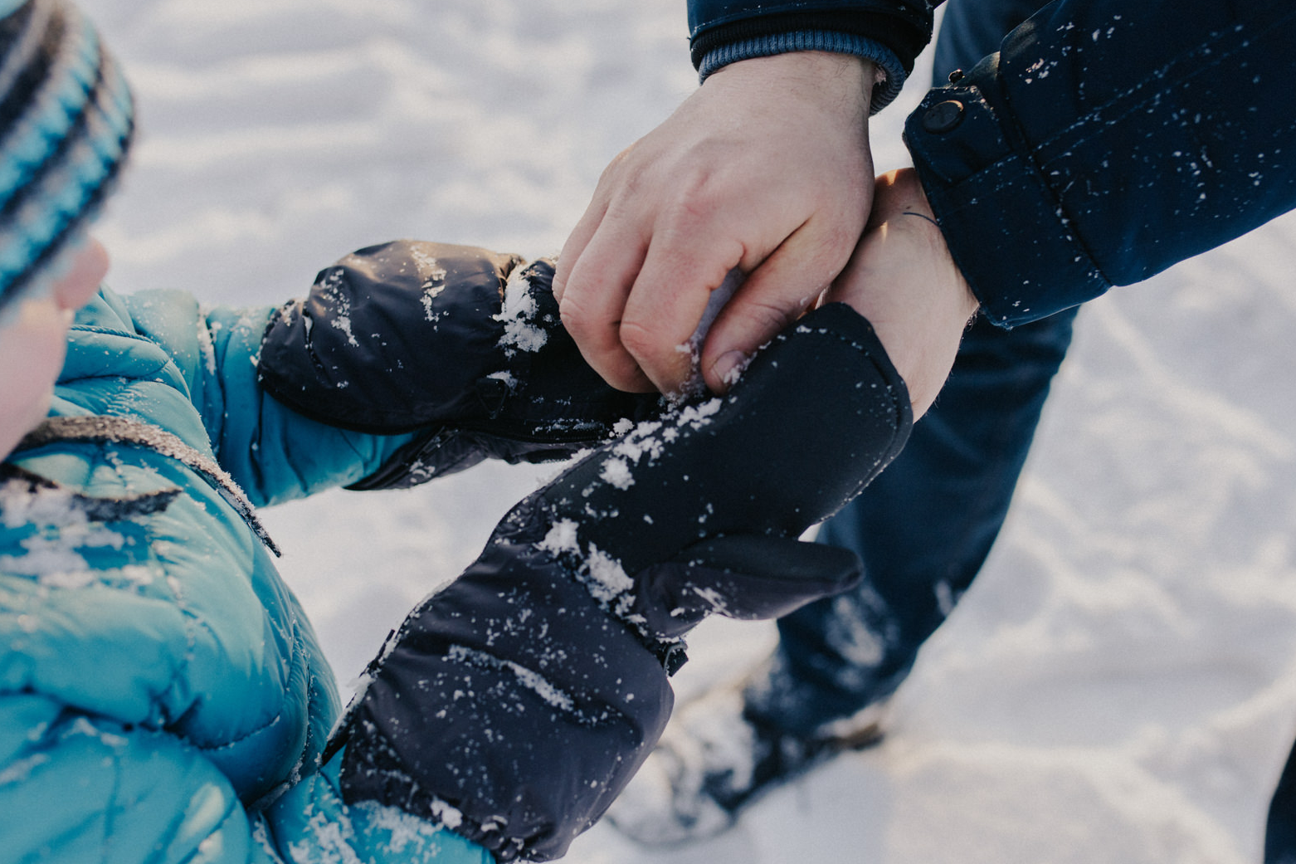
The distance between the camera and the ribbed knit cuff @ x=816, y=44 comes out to 19.4 inches.
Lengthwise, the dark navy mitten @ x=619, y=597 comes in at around 9.6 inches.
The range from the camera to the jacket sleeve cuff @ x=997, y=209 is 18.6 inches.
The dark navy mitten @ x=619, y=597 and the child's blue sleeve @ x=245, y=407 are 8.2 inches apart.
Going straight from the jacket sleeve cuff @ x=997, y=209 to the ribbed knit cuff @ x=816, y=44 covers 4.0 inches.
